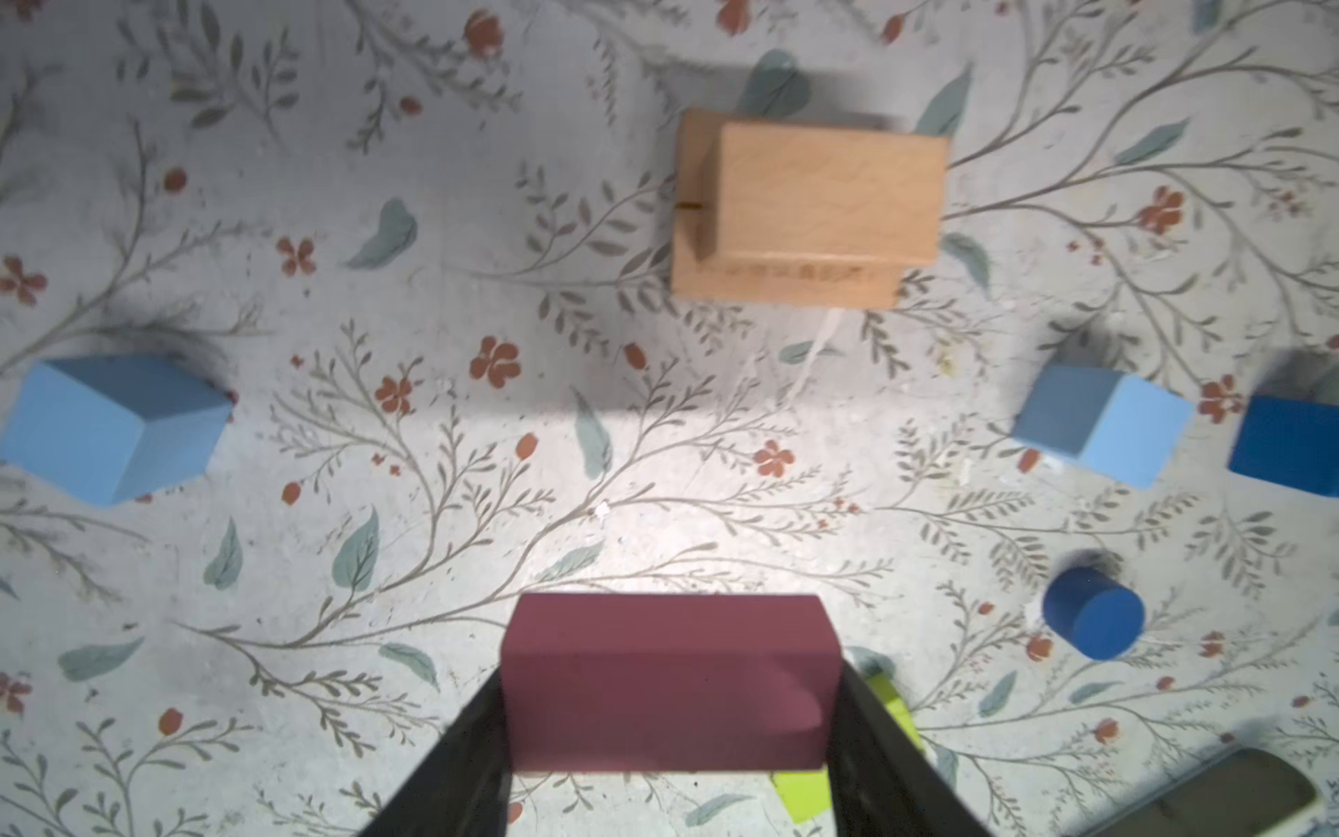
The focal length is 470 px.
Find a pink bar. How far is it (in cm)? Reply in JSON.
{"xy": [639, 681], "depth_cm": 8.0}
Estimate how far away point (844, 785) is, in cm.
8.3
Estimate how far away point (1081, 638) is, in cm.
18.4
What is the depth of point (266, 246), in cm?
15.1
